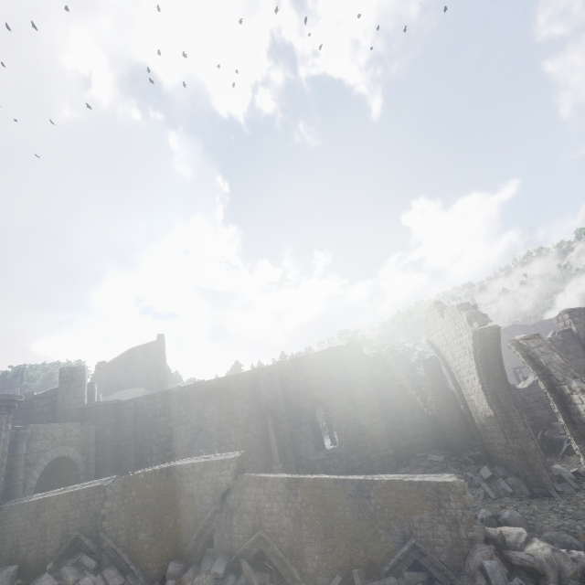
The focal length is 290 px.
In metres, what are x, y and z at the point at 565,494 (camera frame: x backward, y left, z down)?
(-9.66, -9.01, 6.65)

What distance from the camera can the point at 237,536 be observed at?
26.8ft

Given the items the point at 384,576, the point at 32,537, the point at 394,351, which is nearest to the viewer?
the point at 384,576

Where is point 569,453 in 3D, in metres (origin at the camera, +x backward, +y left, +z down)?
(-13.64, -12.89, 7.52)

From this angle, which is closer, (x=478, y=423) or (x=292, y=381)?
(x=478, y=423)

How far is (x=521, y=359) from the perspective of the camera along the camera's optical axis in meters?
9.04

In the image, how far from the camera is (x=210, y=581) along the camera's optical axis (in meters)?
7.46

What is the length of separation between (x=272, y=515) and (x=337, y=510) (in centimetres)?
182

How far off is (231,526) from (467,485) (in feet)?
30.4

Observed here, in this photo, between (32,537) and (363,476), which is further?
(32,537)

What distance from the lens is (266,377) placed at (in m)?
18.7

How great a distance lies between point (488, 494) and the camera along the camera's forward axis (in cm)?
1040

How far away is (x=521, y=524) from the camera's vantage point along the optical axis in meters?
8.00

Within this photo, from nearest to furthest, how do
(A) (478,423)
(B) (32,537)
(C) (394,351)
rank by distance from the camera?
1. (B) (32,537)
2. (A) (478,423)
3. (C) (394,351)

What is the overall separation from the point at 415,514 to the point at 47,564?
37.9 ft

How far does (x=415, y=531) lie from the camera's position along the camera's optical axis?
24.6 feet

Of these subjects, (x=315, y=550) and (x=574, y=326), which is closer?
(x=315, y=550)

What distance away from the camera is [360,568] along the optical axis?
24.3ft

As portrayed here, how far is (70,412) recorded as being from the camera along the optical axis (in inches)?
702

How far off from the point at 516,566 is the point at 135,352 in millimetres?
54706

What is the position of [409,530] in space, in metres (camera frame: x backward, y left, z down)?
(-7.51, -3.02, 6.12)

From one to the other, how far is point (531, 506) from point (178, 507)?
36.4 feet

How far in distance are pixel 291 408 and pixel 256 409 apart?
2.19 m
